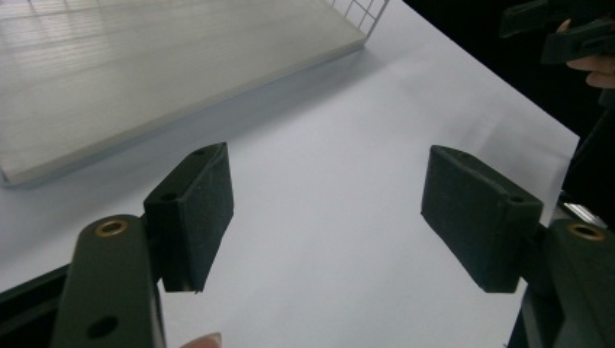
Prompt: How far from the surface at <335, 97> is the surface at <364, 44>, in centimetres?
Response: about 13.6 centimetres

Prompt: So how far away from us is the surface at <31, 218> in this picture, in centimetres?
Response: about 18.5 centimetres

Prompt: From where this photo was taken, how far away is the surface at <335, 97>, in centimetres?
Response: about 35.0 centimetres

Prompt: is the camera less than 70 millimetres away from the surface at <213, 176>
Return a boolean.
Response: false

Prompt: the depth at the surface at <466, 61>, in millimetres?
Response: about 516 millimetres

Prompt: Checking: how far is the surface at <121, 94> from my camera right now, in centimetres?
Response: about 23.9 centimetres

